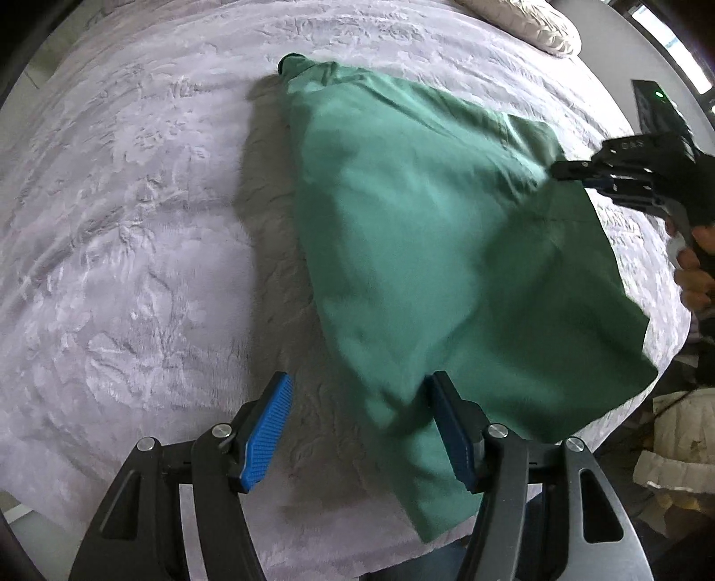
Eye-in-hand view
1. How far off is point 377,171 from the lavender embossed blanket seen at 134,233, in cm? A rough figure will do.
19 cm.
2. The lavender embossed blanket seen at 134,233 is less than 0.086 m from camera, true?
No.
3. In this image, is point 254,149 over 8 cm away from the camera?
Yes.
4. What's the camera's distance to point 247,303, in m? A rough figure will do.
0.17 m.
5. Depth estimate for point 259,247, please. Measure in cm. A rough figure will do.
18 cm.
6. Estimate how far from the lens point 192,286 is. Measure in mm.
163 mm.
